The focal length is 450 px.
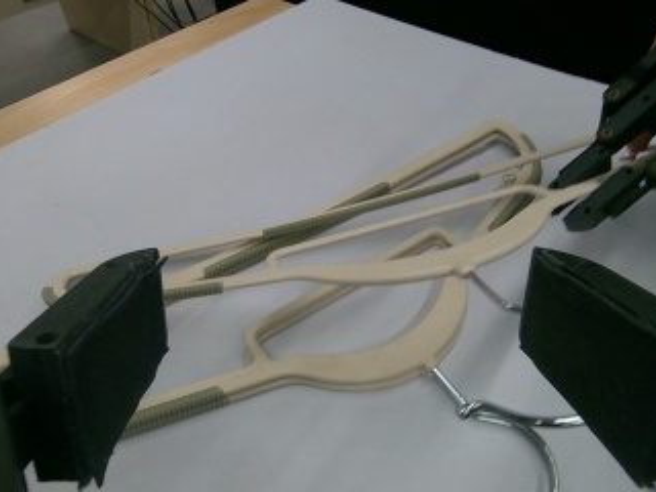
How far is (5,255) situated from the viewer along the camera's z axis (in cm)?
27.7

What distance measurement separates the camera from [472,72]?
469mm

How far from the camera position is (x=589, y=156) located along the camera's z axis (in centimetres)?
24.8

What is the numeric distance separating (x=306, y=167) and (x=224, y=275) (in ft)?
0.402

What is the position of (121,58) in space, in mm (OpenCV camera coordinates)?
(-237, -216, 491)

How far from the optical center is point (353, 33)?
518 millimetres

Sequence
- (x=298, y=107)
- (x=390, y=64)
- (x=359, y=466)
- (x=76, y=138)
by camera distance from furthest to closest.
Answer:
(x=390, y=64)
(x=298, y=107)
(x=76, y=138)
(x=359, y=466)

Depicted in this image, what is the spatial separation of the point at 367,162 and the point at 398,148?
3.4 centimetres

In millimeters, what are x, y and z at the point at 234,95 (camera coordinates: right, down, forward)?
(-90, -144, 418)

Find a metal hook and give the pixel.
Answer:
(509, 421)

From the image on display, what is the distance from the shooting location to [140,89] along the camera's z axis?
1.364 ft

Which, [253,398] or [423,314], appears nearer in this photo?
[253,398]

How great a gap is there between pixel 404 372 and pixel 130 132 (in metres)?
0.299

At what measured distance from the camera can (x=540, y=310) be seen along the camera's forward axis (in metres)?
0.094

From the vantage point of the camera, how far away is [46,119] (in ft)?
1.335

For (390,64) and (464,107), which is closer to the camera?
(464,107)

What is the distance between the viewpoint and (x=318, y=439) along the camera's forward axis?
0.218m
